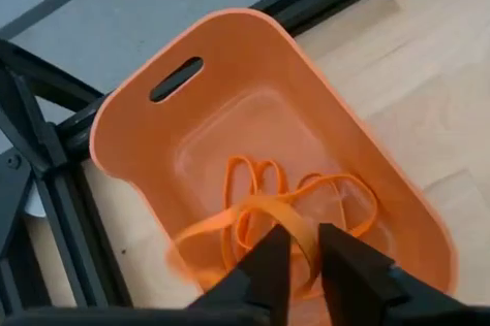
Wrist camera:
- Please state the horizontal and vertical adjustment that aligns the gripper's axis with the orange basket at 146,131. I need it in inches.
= 3 to the left, 1 up
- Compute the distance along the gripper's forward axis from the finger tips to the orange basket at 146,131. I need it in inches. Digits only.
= 3
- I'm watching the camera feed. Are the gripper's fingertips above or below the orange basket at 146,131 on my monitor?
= below
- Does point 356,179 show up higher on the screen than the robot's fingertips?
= yes
